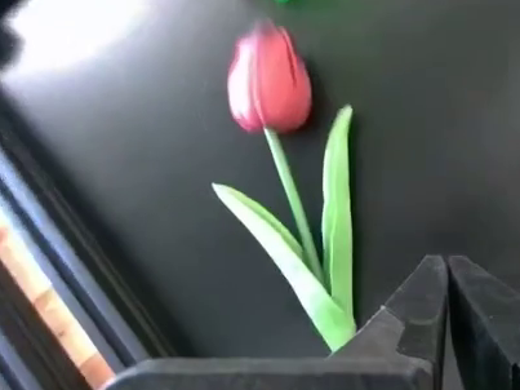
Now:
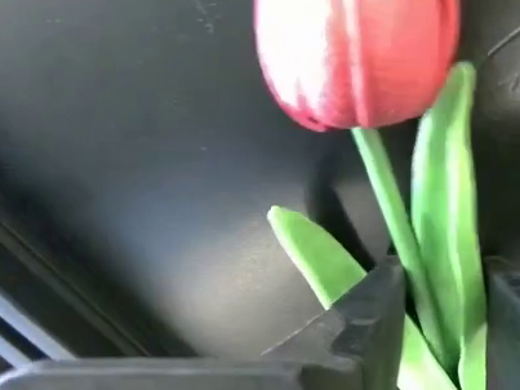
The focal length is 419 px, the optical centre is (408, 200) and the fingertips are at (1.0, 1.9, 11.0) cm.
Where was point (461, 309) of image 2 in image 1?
[331, 247]
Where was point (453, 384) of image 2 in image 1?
[324, 288]
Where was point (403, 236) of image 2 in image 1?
[292, 195]
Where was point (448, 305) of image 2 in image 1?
[327, 246]
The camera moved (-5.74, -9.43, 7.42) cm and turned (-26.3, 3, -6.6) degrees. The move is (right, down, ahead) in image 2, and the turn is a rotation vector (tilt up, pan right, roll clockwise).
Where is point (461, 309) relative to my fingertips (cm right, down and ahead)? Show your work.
In image 1: (331, 247)
Lens distortion: small
With the camera's turn undone = (331, 247) rotated by (26.3, -3, 6.6) degrees = (309, 36)
Disparity in y = 36 - 309 = -273 px
Pixels from centre = 36 - 200 = -164 px
Depth = (focal length * move down - pixels from centre * move ahead) / disparity = (419 * (-9.43) - (-164) * 7.42) / (-273) = (-3951.17 - (-1216.88)) / (-273) = -2734.29 / (-273) = 10.0 cm
Right of the camera = (x - centre x) * depth / focal length = (461 - 408) * 10.0 / 419 = 1.3 cm
Down from the camera = (y - centre y) * depth / focal length = (309 - 200) * 10.0 / 419 = 2.6 cm
From the fingertips = (right, down, depth) - fingertips = (1.3, 2.6, 10.0) - (1.0, 1.9, 11.0) = (0.3, 0.7, -1.0) cm
Would closing now pinch that exact spot? yes
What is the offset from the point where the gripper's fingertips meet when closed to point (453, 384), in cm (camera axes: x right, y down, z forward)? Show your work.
In image 1: (324, 288)
Lens distortion: small
With the camera's turn undone = (324, 288) rotated by (26.3, -3, 6.6) degrees = (301, 80)
Disparity in y = 80 - 384 = -304 px
Pixels from centre = 80 - 200 = -120 px
Depth = (focal length * move down - pixels from centre * move ahead) / disparity = (419 * (-9.43) - (-120) * 7.42) / (-304) = (-3951.17 - (-890.4)) / (-304) = -3060.77 / (-304) = 10.1 cm
Right of the camera = (x - centre x) * depth / focal length = (453 - 408) * 10.1 / 419 = 1.1 cm
Down from the camera = (y - centre y) * depth / focal length = (384 - 200) * 10.1 / 419 = 4.4 cm
From the fingertips = (right, down, depth) - fingertips = (1.1, 4.4, 10.1) - (1.0, 1.9, 11.0) = (0.1, 2.5, -0.9) cm
Would closing now pinch that exact spot? no
